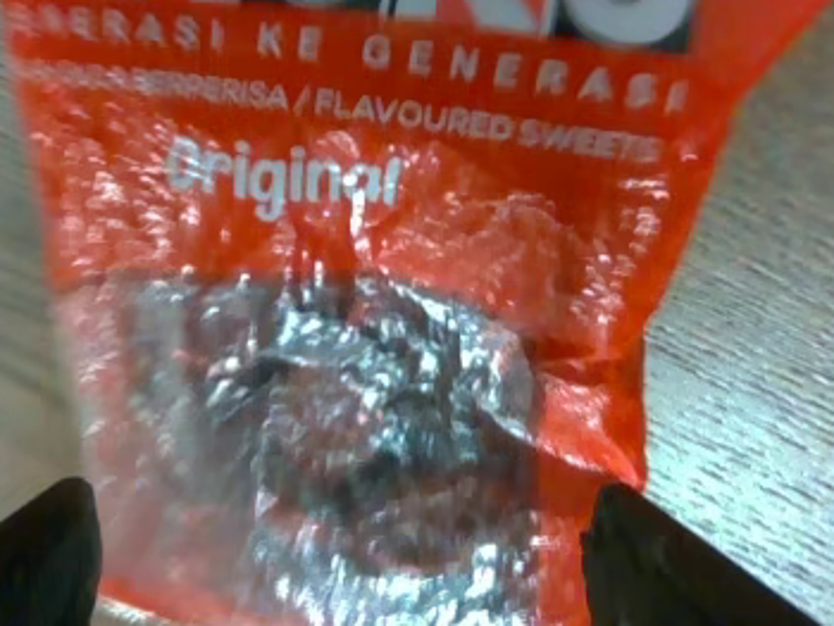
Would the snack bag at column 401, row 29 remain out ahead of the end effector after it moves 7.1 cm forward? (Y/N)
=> N
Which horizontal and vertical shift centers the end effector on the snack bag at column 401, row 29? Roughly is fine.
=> Right by 1 cm and up by 5 cm
